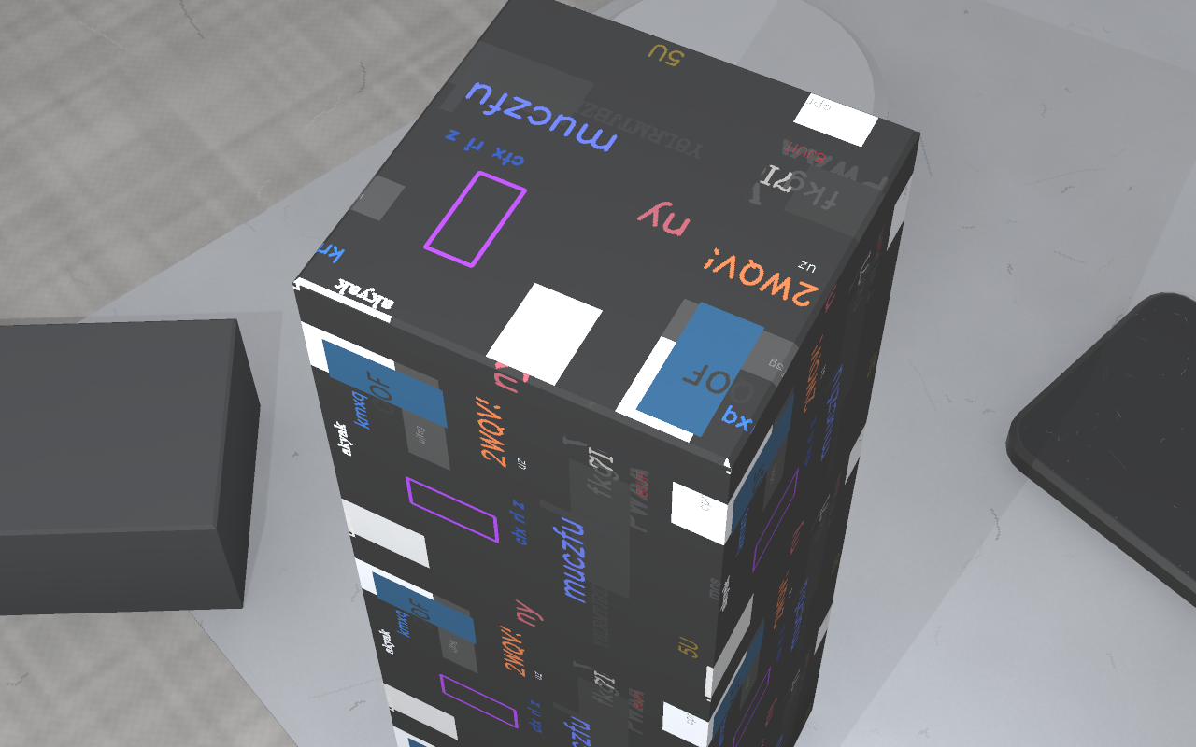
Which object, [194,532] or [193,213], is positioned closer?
[194,532]

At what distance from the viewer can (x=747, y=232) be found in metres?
0.269

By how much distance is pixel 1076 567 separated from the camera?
0.461m

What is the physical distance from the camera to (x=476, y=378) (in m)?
0.262

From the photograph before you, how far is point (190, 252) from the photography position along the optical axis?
52.0 centimetres

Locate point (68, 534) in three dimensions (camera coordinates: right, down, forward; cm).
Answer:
(-11.6, 3.5, 42.6)

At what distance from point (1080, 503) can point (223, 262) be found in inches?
9.05

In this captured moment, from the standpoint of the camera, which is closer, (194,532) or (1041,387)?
(194,532)

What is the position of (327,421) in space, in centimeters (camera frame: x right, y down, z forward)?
(-4.1, 0.7, 29.4)

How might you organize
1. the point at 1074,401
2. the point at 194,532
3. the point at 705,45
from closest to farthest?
1. the point at 194,532
2. the point at 1074,401
3. the point at 705,45

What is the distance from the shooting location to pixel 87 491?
16.96 inches

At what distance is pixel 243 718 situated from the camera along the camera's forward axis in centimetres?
44.2

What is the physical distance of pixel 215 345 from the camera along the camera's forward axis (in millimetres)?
454

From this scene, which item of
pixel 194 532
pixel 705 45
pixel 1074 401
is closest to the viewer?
pixel 194 532

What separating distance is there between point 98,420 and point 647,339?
8.64 inches

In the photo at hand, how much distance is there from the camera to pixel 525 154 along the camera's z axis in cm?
27.8

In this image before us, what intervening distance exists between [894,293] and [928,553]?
0.078 metres

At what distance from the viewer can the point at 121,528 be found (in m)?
0.426

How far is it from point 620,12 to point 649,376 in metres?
0.283

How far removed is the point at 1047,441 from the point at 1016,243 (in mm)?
69

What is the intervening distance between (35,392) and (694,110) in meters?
0.222

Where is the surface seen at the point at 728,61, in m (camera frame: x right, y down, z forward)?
(0.034, -0.082, 0.509)

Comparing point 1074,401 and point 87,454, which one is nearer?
point 87,454
